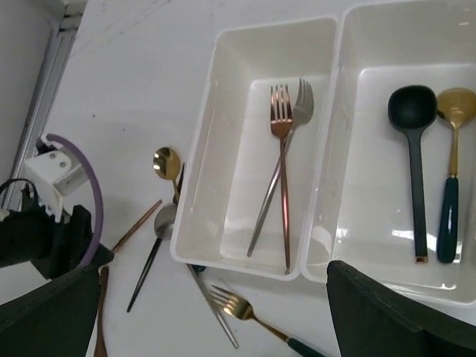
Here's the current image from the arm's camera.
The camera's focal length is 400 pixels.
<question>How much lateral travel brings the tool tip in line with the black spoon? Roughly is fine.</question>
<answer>Right 19 centimeters</answer>
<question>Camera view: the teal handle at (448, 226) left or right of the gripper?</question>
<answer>Right</answer>
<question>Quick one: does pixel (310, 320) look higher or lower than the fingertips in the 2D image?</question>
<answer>Lower</answer>
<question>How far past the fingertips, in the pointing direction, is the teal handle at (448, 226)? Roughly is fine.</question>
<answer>Approximately 15 centimeters</answer>
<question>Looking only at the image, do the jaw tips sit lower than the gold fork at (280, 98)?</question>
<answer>Yes</answer>
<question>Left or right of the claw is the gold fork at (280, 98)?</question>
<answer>Right</answer>
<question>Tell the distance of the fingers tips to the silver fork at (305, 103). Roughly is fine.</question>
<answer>Approximately 37 centimeters</answer>
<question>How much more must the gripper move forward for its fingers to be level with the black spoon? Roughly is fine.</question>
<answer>Approximately 26 centimeters</answer>
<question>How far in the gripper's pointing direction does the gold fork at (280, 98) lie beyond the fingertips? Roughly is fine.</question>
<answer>Approximately 35 centimeters</answer>
